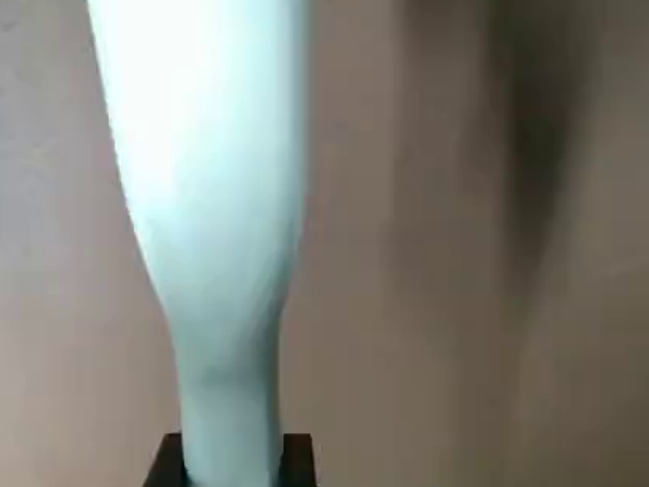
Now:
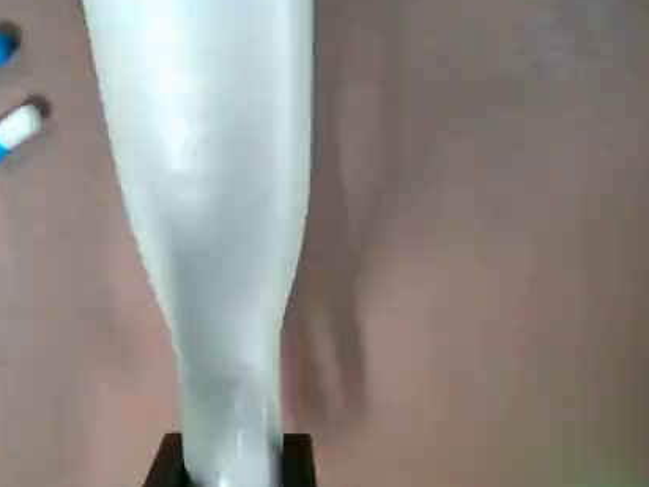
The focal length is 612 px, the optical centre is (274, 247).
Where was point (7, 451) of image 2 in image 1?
out of view
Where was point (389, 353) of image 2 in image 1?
out of view
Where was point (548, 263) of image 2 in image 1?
[62, 320]
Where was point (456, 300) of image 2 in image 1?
[1, 329]
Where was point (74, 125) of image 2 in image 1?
out of view
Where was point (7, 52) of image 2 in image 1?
out of view
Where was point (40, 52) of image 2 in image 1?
out of view
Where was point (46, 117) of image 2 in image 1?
out of view
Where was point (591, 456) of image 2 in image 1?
hidden
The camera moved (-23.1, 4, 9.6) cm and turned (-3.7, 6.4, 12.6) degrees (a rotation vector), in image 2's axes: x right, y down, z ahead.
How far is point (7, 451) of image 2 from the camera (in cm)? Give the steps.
Match in image 1: out of view, so can't triangulate
Depth by eye ≈ 20.6 cm
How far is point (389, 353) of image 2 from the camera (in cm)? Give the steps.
Match in image 1: out of view, so can't triangulate
Depth by eye ≈ 21.7 cm
